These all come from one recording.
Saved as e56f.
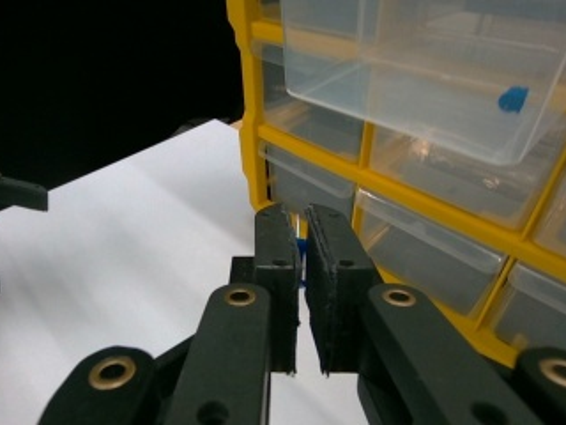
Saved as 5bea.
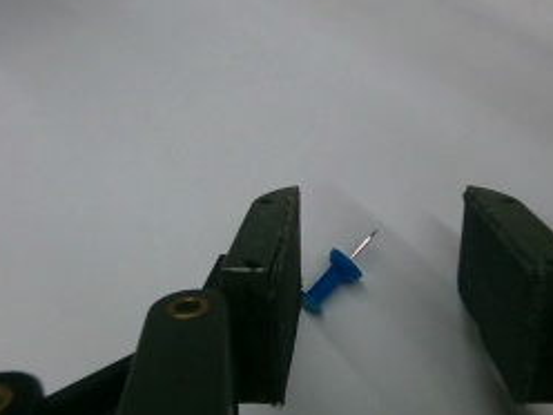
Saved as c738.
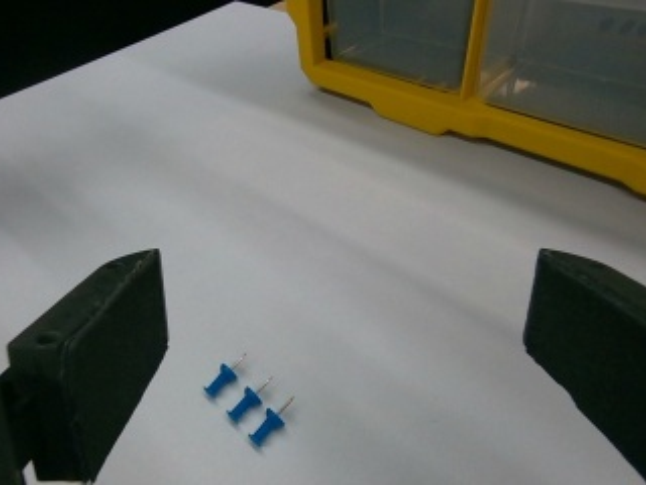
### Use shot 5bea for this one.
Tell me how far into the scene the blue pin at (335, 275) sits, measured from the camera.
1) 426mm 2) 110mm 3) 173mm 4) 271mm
2

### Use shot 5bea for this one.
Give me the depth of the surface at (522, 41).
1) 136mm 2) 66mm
1

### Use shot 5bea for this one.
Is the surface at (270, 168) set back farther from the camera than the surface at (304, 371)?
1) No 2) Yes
2

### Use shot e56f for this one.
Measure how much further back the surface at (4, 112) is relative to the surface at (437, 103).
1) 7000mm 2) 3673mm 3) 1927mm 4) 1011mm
4

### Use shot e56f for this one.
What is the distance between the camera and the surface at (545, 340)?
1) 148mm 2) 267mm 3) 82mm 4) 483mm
2

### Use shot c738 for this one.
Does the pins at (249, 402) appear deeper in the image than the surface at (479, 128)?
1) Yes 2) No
2

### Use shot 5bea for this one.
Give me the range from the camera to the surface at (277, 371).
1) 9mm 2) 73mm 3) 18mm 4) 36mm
2

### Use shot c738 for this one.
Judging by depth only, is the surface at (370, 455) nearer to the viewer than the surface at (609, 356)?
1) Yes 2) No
2

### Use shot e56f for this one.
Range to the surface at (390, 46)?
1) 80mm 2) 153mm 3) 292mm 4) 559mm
2

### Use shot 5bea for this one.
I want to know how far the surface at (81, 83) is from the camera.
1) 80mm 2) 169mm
2

